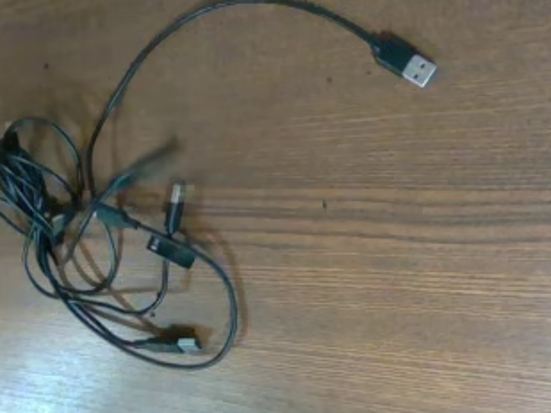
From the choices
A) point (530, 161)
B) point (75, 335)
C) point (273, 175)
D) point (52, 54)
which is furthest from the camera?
point (75, 335)

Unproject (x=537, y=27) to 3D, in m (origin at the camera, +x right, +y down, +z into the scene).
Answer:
(0.123, -0.085, 0.292)

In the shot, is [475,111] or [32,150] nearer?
[475,111]

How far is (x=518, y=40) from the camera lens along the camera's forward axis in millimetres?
296

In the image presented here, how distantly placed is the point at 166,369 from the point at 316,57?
235mm

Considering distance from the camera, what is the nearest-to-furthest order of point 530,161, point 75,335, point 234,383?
point 530,161 → point 234,383 → point 75,335

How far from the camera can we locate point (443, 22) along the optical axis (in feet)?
1.010

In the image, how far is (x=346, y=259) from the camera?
342mm

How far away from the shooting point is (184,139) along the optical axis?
37.5 cm

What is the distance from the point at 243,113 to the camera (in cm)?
35.7

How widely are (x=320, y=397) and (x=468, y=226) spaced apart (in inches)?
5.46

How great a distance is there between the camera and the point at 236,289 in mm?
374

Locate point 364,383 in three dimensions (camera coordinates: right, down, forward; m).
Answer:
(0.053, 0.106, 0.347)

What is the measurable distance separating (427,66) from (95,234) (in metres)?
0.251

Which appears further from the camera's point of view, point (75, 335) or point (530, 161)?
point (75, 335)

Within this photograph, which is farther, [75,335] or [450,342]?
[75,335]

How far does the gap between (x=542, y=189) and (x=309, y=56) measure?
0.464 feet

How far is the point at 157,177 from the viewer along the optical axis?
1.268ft

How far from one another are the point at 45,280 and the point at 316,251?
0.228 metres

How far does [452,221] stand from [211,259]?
0.151 metres

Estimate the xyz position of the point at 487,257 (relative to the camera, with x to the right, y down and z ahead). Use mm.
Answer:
(110, 27, 313)

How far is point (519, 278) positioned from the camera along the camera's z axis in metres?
0.308

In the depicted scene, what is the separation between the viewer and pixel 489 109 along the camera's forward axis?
30.5 centimetres
